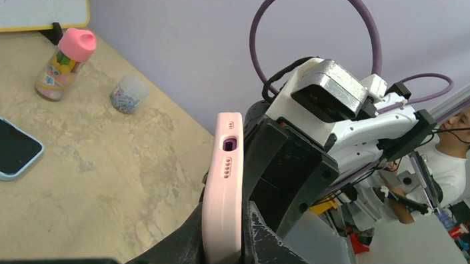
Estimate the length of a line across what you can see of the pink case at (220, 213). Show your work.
Real span ≈ 1.2 cm
Opposite edges: (202, 213), (241, 213)
Apparent span = 241 - 202 = 39 px
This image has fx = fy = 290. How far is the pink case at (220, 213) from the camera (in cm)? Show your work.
Depth = focal length * real span / apparent span = 290 * 1.2 / 39 = 8.9 cm
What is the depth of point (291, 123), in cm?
24.0
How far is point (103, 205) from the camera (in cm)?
42.6
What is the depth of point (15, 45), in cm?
47.8
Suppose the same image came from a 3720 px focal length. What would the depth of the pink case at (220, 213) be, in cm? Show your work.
Depth = focal length * real span / apparent span = 3720 * 1.2 / 39 = 114.5 cm
